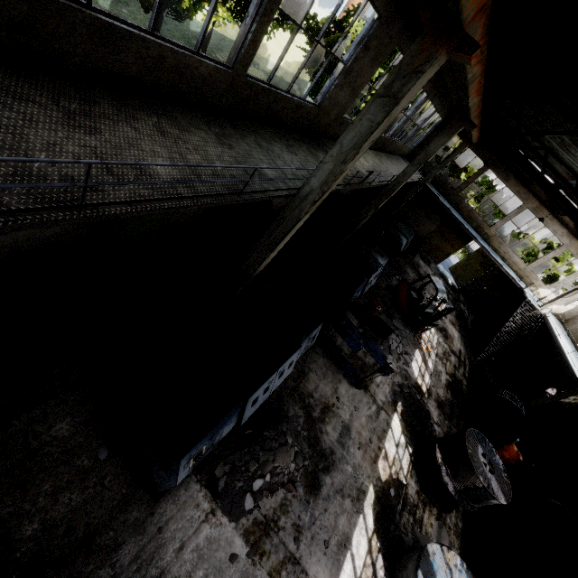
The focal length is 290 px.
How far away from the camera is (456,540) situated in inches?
355

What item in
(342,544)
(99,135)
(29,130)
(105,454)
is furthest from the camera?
(342,544)

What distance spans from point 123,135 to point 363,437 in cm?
978

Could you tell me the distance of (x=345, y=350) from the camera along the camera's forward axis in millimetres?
11156

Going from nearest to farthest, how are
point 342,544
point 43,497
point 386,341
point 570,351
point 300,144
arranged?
point 43,497
point 342,544
point 300,144
point 386,341
point 570,351

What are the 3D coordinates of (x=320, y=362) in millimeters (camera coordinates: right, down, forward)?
(1072, 2533, 9945)

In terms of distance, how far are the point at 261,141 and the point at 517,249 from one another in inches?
1937

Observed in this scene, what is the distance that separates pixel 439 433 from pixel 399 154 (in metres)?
19.3

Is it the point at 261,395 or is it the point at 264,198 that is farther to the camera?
the point at 261,395

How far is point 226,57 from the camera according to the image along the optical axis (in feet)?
85.1

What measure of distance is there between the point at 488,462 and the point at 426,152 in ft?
39.5

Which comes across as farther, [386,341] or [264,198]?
[386,341]

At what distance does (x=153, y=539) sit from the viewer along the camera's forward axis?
16.3ft

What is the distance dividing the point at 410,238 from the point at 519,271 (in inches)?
444

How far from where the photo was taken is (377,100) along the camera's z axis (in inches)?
203

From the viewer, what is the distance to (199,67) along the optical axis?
5.39 metres

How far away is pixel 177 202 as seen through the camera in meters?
4.07

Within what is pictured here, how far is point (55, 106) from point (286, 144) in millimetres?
5662

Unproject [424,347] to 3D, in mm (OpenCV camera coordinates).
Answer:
(7224, 3096, 15359)

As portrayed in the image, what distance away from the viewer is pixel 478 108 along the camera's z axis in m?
10.7

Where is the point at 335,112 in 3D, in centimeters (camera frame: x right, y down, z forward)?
(164, -622, 1018)

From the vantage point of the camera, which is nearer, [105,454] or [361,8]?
[105,454]

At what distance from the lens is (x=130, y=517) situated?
16.3ft
